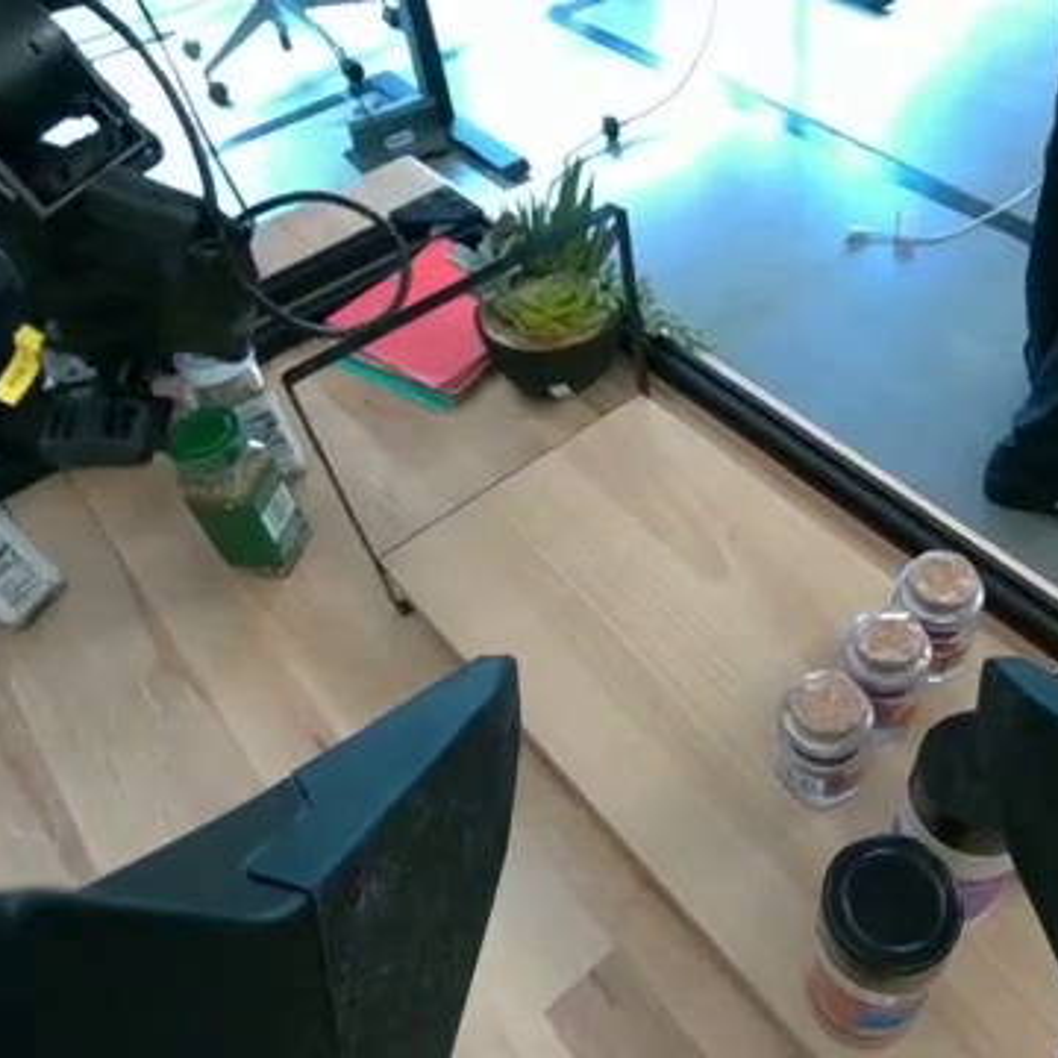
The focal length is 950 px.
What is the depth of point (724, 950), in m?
0.395
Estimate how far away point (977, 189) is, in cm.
225.5
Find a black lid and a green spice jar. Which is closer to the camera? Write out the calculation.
Black lid: pixel (891, 897), depth ≈ 30.0 cm
Green spice jar: pixel (239, 498), depth ≈ 53.8 cm
Compare the depths: 30.0 < 53.8
Closer: black lid
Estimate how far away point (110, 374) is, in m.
0.528
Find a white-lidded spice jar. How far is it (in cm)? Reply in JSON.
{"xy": [224, 380], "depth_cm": 55.6}
